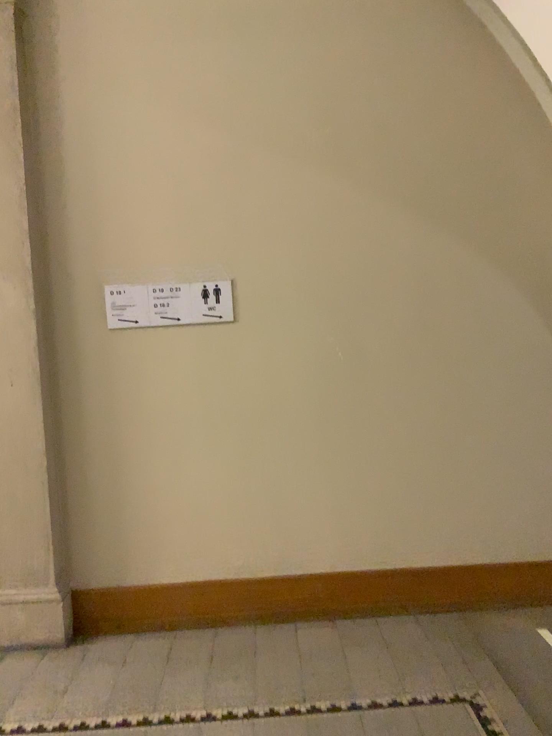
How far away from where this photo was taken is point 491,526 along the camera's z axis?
10.2ft

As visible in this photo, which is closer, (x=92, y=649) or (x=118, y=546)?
(x=92, y=649)

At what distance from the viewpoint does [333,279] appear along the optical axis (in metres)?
3.06

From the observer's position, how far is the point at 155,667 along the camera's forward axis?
2682mm

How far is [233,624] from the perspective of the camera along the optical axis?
3.09 m

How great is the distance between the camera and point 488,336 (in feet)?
10.1

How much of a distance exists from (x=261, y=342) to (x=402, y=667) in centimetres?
160

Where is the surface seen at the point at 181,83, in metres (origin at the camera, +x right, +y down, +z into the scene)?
(-0.46, -1.36, 3.01)

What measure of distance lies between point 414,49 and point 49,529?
9.71 feet

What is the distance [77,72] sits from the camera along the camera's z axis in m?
3.00

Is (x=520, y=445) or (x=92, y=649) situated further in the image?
(x=520, y=445)

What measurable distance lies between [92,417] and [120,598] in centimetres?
93

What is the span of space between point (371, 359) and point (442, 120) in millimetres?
1235

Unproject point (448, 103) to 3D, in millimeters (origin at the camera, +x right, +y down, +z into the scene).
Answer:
(860, -1269, 3021)

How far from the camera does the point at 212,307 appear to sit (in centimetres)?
305

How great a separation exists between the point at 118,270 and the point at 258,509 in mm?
1393

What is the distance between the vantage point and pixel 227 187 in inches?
119

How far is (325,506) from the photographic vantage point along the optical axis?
3.11 metres

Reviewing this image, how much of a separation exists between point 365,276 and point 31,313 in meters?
1.63

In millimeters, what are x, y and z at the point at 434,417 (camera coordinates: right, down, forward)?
(807, 288, 3090)
